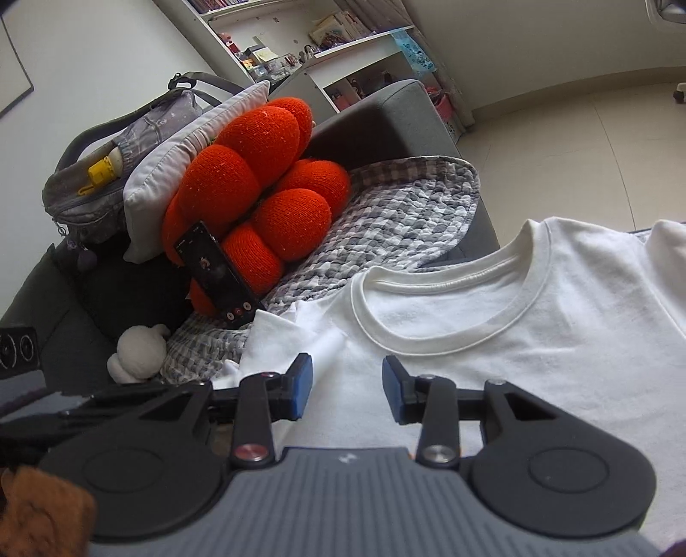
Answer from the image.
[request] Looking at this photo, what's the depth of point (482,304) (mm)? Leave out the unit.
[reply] 192
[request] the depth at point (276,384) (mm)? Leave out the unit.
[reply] 99
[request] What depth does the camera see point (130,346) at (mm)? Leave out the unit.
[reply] 505
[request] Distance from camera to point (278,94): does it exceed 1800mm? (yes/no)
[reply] no
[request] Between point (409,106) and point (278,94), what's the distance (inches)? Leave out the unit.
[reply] 30.6
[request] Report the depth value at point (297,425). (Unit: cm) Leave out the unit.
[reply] 20.2
